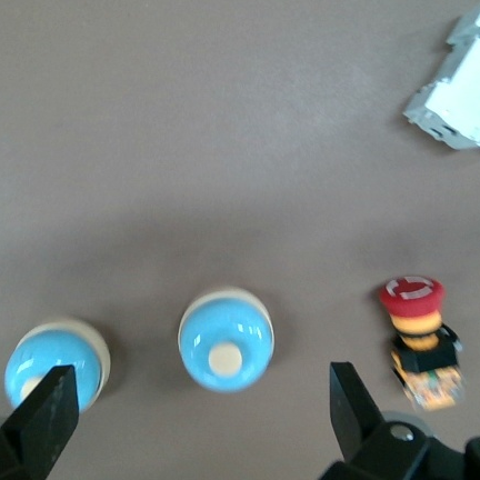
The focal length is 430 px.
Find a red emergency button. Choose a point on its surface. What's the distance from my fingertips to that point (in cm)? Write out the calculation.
Where the fingertips would meet: at (203, 371), depth ≈ 16.4 cm
Red emergency button: at (408, 296), depth ≈ 26.0 cm
Forward = object depth - fingertip depth = 26.0 - 16.4 = 9.6 cm
Right of the fingertips ≈ 11.8 cm
Down from the fingertips ≈ -1.1 cm
Straight-line distance = sqrt(forward^2 + right^2 + down^2) = sqrt(9.6^2 + 11.8^2 + (-1.1)^2) = 15.3 cm
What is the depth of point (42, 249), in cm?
28.9
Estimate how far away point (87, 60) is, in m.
0.276
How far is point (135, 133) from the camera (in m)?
0.280
